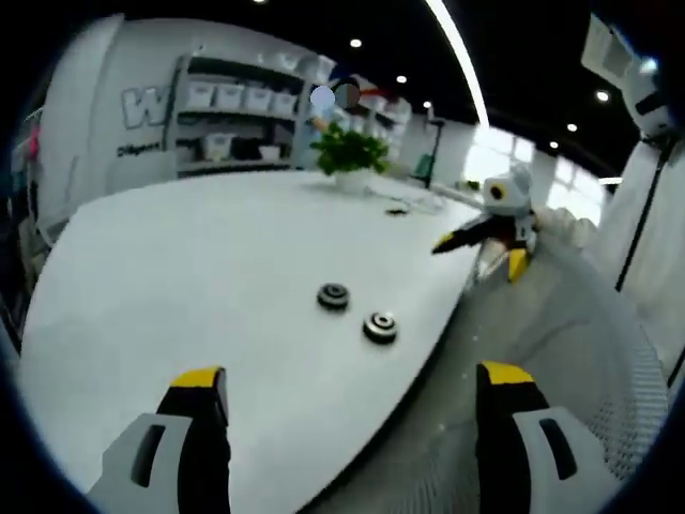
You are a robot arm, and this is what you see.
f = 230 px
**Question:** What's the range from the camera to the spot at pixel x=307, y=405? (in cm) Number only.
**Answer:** 18.0

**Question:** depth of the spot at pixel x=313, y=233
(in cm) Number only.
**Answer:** 55.5

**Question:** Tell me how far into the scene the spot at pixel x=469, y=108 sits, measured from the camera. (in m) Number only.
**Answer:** 3.621

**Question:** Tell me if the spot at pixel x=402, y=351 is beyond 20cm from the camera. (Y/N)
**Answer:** Y

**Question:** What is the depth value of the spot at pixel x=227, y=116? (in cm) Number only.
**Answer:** 164.3

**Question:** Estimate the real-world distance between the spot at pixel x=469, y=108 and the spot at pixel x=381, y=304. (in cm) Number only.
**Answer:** 544.3

